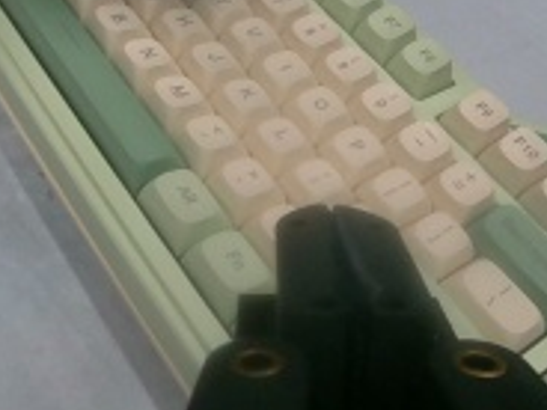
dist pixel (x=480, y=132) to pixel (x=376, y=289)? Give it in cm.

Somewhere around 13.8 cm.

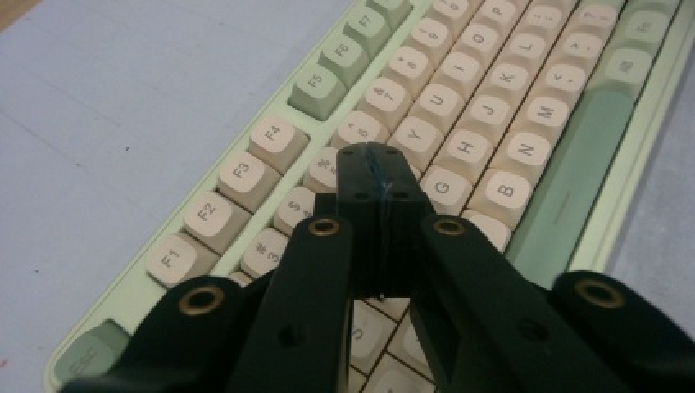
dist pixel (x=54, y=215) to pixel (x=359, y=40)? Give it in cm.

Somewhere around 17.5 cm.

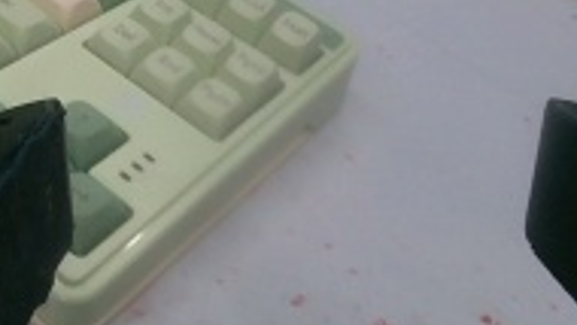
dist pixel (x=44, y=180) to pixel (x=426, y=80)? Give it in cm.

Somewhere around 24.8 cm.

